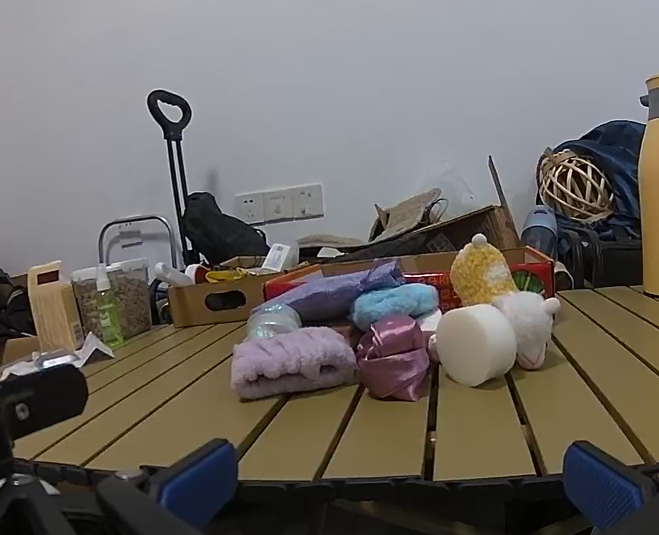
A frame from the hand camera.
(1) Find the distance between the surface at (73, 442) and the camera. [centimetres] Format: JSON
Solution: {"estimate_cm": 34.9}
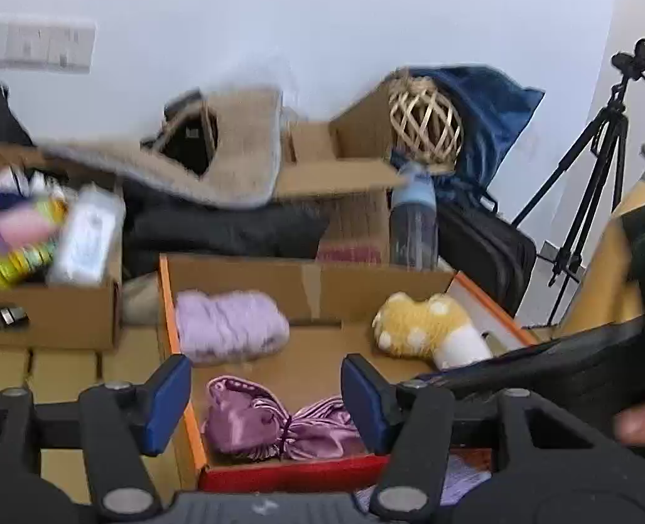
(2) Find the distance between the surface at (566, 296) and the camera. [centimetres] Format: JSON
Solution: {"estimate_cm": 129.3}
